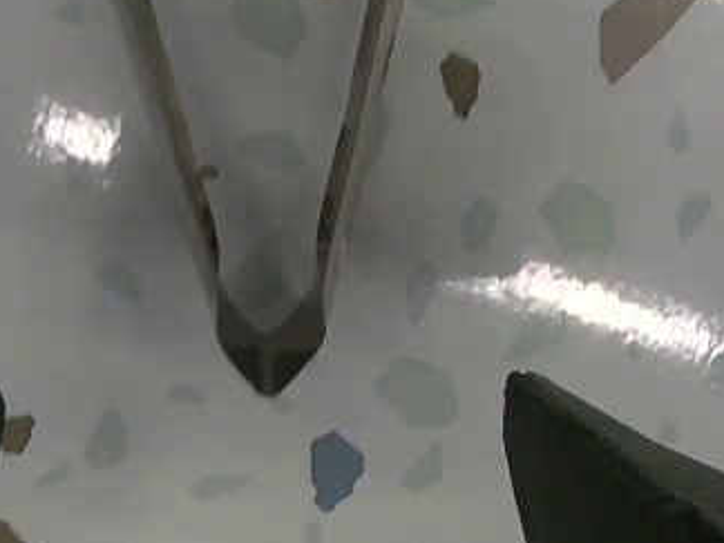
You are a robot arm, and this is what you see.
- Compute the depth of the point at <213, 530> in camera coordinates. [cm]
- 20.7 cm
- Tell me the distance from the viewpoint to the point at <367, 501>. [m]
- 0.204 m
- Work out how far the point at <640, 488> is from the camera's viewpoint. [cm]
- 9.7 cm
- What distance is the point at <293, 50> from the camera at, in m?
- 0.163 m
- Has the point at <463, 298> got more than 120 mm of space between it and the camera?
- yep
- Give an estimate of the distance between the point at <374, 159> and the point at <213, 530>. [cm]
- 9.8 cm
